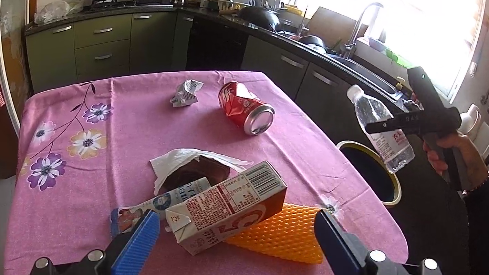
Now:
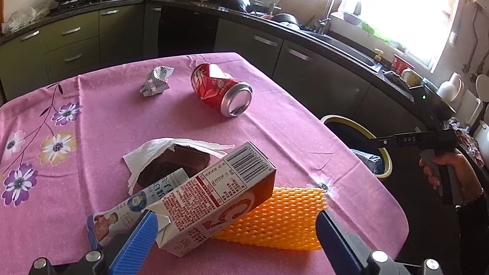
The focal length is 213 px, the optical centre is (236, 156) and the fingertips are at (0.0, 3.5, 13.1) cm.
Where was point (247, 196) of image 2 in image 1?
[259, 208]
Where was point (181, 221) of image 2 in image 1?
[200, 222]
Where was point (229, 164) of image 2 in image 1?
[247, 178]
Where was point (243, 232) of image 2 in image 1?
[252, 240]
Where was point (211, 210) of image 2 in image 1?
[227, 215]
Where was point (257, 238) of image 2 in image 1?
[263, 246]
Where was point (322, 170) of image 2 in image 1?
[332, 193]
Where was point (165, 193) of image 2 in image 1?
[189, 197]
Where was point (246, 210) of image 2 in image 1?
[257, 220]
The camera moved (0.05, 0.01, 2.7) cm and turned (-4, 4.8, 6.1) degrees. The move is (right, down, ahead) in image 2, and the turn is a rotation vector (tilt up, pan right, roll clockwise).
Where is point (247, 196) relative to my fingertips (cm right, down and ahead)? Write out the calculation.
In image 1: (259, 208)
Lens distortion: small
Without the rotation = (259, 208) rotated by (4, -4.8, -6.1) degrees = (245, 190)
Disparity in y = 190 - 196 = -6 px, too small to triangulate
Depth by eye ~ 17.1 cm
Right of the camera = (x - centre x) * depth / focal length = (247 - 236) * 17.1 / 213 = 0.9 cm
Down from the camera = (y - centre y) * depth / focal length = (196 - 156) * 17.1 / 213 = 3.2 cm
From the fingertips = (right, down, depth) - fingertips = (0.9, 3.2, 17.1) - (0.0, 3.5, 13.1) = (0.9, -0.3, 4.0) cm
Would closing now pinch that exact spot? no
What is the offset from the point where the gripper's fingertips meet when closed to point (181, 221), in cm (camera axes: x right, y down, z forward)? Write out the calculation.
In image 1: (200, 222)
Lens distortion: too large to triangulate
Depth by eye ~ 14.7 cm
Right of the camera ~ -4.0 cm
Down from the camera ~ 4.7 cm
From the fingertips = (right, down, depth) - fingertips = (-4.0, 4.7, 14.7) - (0.0, 3.5, 13.1) = (-4.0, 1.2, 1.6) cm
Would closing now pinch that exact spot? maybe
